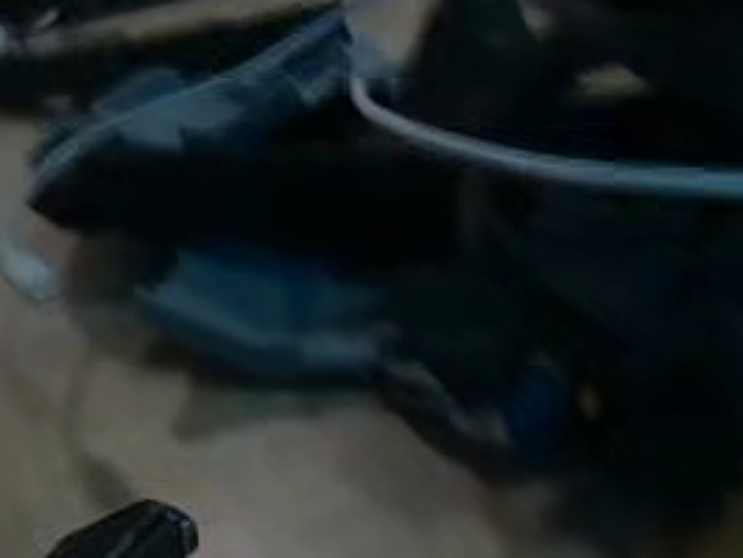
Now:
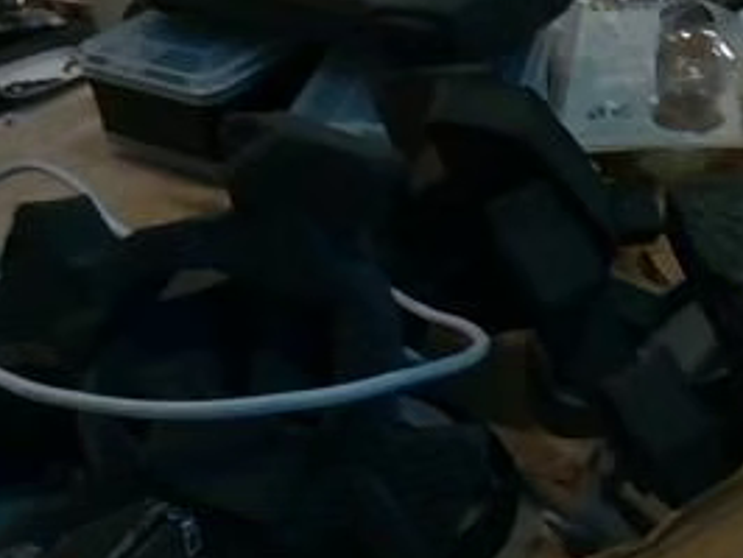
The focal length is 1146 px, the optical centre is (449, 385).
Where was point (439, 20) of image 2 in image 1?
out of view
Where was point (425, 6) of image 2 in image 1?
out of view
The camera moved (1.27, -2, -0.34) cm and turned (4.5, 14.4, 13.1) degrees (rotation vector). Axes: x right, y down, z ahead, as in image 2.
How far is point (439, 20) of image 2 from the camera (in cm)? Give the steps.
Match in image 1: out of view, so can't triangulate
Estimated depth ≈ 38.9 cm
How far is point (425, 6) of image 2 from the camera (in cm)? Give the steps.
Match in image 1: out of view, so can't triangulate
Estimated depth ≈ 39.3 cm
